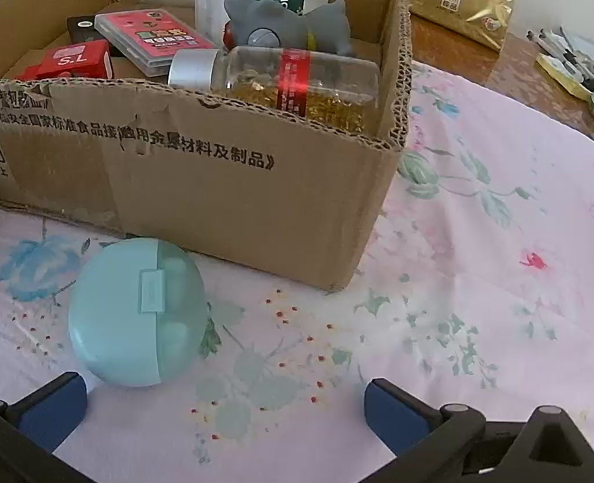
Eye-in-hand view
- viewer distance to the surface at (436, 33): 39.9 centimetres
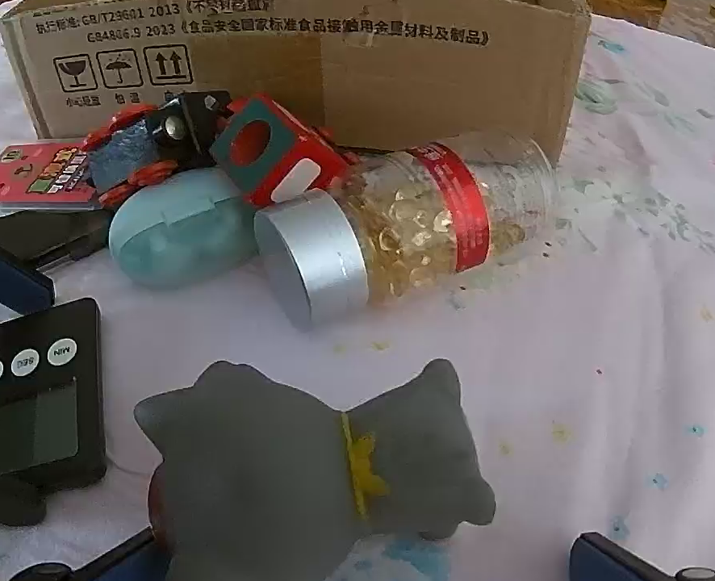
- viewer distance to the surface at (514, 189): 18.1 centimetres
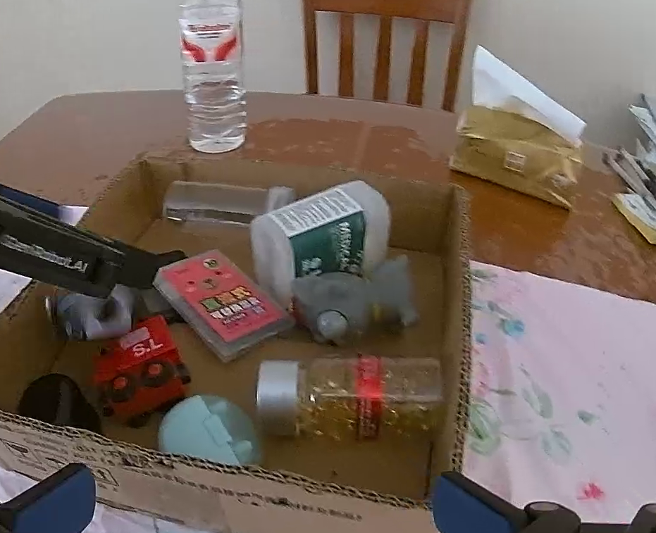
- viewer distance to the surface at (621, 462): 27.8 centimetres
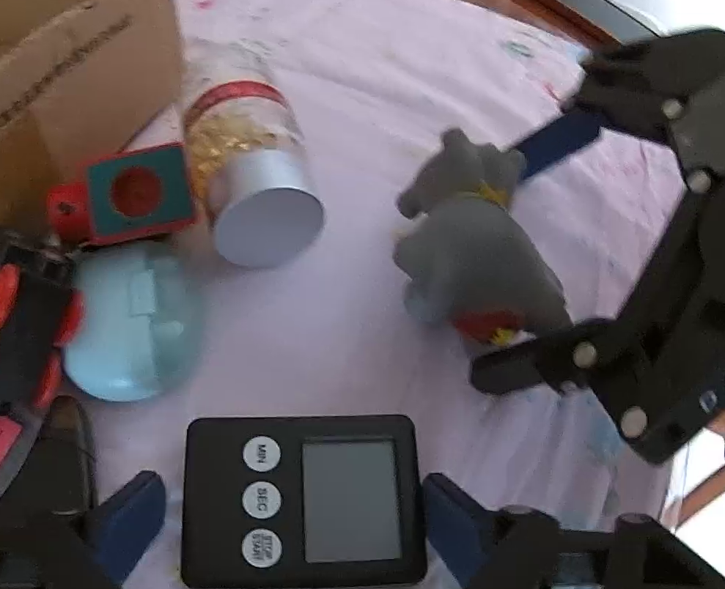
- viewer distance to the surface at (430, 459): 16.4 centimetres
